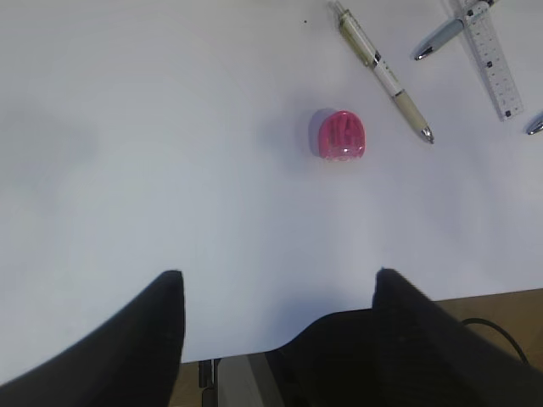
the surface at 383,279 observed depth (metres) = 0.110
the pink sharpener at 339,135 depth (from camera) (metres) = 0.347
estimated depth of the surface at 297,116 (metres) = 0.356
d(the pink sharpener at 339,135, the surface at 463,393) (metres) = 0.290
